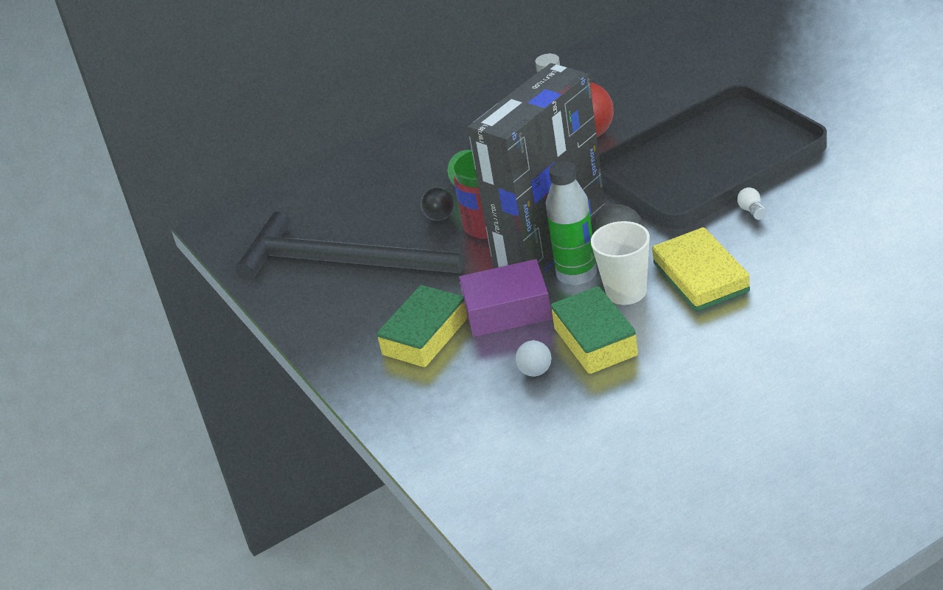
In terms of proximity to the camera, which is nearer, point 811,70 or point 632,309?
point 632,309

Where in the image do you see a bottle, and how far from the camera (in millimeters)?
(569, 226), 1813 millimeters

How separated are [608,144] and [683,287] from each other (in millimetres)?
349

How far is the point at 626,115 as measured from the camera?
2137 millimetres

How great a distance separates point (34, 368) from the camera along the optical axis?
10.392 ft

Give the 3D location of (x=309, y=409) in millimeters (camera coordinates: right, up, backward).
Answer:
(-266, -188, -2577)

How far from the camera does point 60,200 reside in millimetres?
3649

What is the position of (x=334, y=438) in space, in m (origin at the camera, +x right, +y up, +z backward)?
(-0.230, -0.241, -2.637)

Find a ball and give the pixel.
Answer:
(437, 203)

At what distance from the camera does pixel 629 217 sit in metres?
1.852

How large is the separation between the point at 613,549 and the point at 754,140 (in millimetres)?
714

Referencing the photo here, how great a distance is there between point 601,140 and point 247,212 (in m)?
0.483

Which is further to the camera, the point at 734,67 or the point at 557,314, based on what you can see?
the point at 734,67

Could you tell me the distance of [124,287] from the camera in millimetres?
3339

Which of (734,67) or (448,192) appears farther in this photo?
(734,67)

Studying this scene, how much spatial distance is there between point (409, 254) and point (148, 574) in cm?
103.0

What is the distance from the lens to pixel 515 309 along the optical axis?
5.918ft

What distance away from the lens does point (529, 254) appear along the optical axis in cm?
185.5

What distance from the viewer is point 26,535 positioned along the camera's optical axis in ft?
9.161
